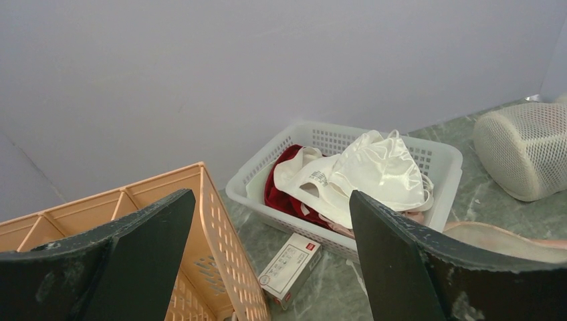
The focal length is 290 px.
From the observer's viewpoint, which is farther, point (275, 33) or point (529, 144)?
point (275, 33)

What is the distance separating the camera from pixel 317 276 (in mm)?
465

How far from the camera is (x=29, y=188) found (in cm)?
55.2

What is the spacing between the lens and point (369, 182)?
0.503 metres

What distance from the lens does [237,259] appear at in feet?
1.056

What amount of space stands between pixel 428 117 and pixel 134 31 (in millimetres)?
673

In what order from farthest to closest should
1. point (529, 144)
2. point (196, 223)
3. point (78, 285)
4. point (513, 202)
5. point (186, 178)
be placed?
1. point (513, 202)
2. point (529, 144)
3. point (196, 223)
4. point (186, 178)
5. point (78, 285)

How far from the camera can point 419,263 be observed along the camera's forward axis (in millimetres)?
74

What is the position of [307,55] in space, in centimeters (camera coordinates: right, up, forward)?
(5.1, 21.5, 57.7)

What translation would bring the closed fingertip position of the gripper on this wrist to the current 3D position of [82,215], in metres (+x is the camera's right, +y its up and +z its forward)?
(-0.196, -0.036, 0.140)

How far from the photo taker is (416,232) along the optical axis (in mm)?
90

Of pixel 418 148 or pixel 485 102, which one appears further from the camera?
pixel 485 102

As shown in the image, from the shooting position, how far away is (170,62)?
1.743ft

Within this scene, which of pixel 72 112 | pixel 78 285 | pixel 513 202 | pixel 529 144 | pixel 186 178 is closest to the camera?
pixel 78 285

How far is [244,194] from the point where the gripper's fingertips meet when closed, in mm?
394

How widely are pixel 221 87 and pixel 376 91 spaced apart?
344 millimetres

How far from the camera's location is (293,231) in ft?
1.658

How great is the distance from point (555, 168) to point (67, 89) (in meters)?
0.813

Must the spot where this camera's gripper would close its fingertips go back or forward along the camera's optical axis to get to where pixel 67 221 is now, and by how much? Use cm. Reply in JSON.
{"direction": "forward", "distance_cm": 14.0}

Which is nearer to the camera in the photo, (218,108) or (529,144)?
(529,144)

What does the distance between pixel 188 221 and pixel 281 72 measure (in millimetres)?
494

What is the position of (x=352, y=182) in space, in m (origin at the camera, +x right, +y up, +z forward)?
(0.119, -0.034, 0.496)

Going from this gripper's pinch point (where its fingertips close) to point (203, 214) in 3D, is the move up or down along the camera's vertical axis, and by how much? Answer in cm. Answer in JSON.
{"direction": "down", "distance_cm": 2.5}

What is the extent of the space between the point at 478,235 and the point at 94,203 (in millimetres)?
542

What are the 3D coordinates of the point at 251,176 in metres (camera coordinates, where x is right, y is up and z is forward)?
(-0.062, -0.029, 0.569)

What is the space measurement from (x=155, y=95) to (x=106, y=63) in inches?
3.73

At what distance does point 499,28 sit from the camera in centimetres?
62.9
